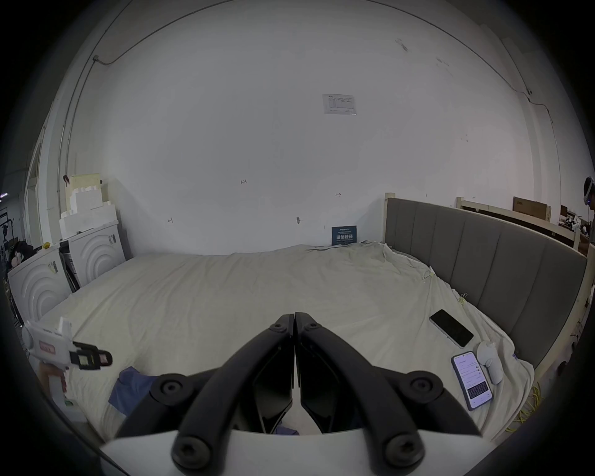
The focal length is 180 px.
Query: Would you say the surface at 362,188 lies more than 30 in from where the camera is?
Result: Yes.
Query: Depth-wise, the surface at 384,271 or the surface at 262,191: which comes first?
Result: The surface at 384,271.
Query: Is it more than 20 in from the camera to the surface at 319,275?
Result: Yes.
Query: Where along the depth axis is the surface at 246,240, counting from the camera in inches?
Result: 46.1 in.
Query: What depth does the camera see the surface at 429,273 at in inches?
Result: 23.0 in.
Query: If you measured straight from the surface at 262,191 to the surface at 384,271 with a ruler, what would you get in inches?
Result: 33.4 in.
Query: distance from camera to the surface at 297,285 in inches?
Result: 26.9 in.
